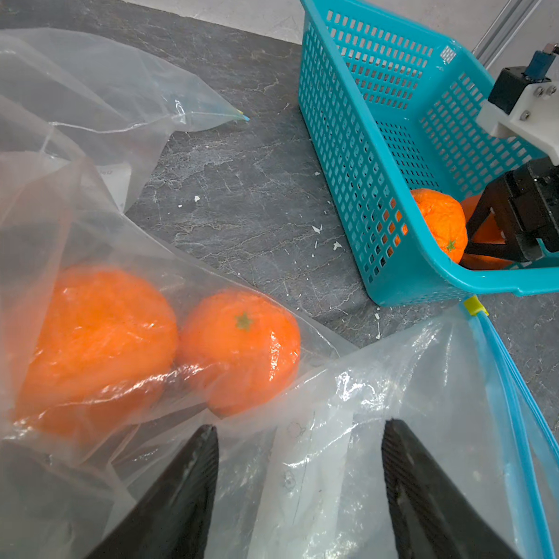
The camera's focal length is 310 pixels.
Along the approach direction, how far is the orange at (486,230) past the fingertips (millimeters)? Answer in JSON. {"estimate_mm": 193}
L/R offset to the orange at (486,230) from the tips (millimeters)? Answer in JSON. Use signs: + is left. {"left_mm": -160}
